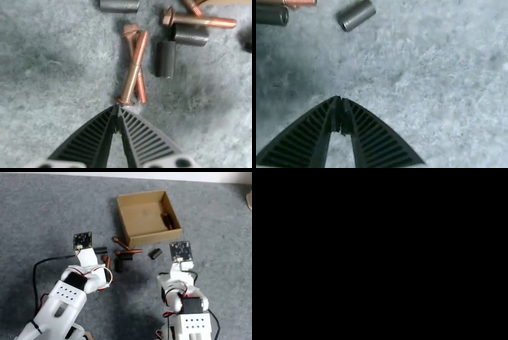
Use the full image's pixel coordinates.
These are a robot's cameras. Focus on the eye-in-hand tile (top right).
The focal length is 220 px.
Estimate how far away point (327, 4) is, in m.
0.22
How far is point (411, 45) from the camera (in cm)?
21.0
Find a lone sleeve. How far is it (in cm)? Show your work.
Position in the image: (356, 15)
Edges: (339, 24), (372, 3)
Size in the image = √((372 − 339)² + (24 − 3)²) = 39 px
Actual size ≈ 3.6 cm
Distance from the camera = focal length × actual size / size in the image = 220 × 3.6 / 39 = 20.3 cm
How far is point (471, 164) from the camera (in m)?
0.18
